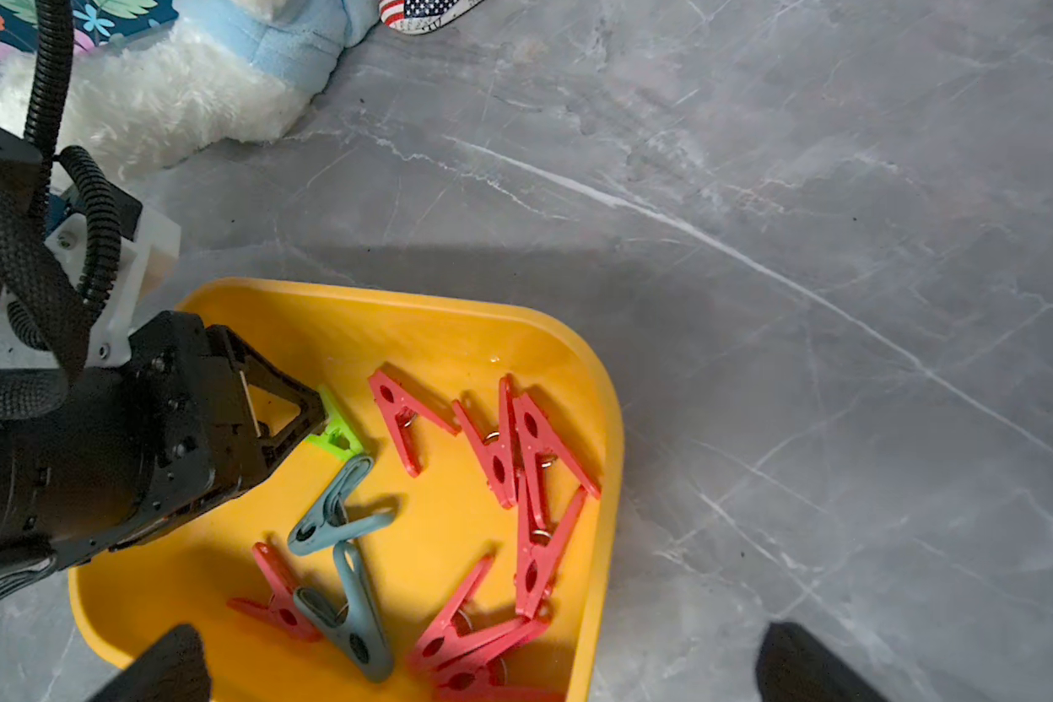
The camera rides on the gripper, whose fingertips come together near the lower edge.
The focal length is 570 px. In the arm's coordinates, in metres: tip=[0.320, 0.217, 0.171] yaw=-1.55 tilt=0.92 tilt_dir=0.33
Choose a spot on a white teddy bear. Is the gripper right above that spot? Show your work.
White teddy bear: pixel (250, 40)
Where the gripper would land: (585, 625)
Error right in the image ≈ -0.171 m
Error up in the image ≈ 0.279 m
Image right, in the arm's axes = (cos(yaw), sin(yaw)) = (cos(-1.55), sin(-1.55)) = (0.021, -1.000)
Image up, in the arm's axes = (-sin(yaw), cos(yaw)) = (1.000, 0.021)
Move = error right * image right + error up * image up = -0.171 * (0.021, -1.000) + 0.279 * (1.000, 0.021) = (0.275, 0.177) m
New position = tip + move = (0.320, 0.217) + (0.275, 0.177) = (0.595, 0.394) m
Distance to move = sqrt(0.275^2 + 0.177^2) = 0.327 m
Lined up (within 0.02 m)? 0.327 >= 0.02, so no
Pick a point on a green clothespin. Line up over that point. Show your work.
Green clothespin: pixel (339, 441)
Where the gripper would land: (585, 625)
Error right in the image ≈ -0.136 m
Error up in the image ≈ 0.075 m
Image right, in the arm's axes = (cos(yaw), sin(yaw)) = (cos(-1.55), sin(-1.55)) = (0.021, -1.000)
Image up, in the arm's axes = (-sin(yaw), cos(yaw)) = (1.000, 0.021)
Move = error right * image right + error up * image up = -0.136 * (0.021, -1.000) + 0.075 * (1.000, 0.021) = (0.072, 0.138) m
New position = tip + move = (0.320, 0.217) + (0.072, 0.138) = (0.392, 0.355) m
Distance to move = sqrt(0.072^2 + 0.138^2) = 0.156 m
Lined up before the move (within 0.02 m)? 0.156 >= 0.02, so no
